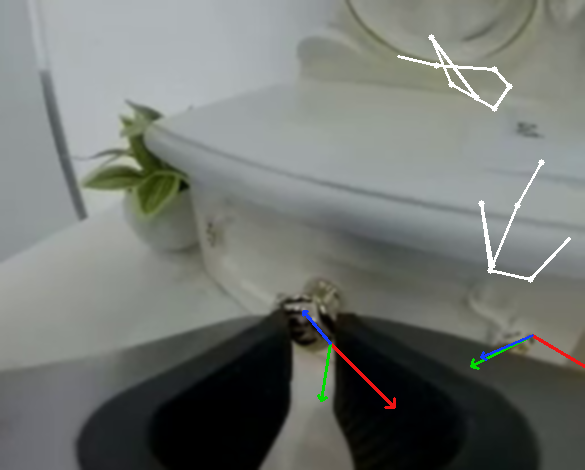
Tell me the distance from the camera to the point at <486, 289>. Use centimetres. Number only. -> 9.5
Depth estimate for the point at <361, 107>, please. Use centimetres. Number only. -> 14.4
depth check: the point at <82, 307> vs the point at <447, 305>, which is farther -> point at <82, 307>
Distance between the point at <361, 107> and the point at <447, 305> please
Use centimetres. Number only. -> 9.1
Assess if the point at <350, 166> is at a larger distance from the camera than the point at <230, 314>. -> no
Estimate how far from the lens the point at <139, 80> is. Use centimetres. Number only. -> 46.2
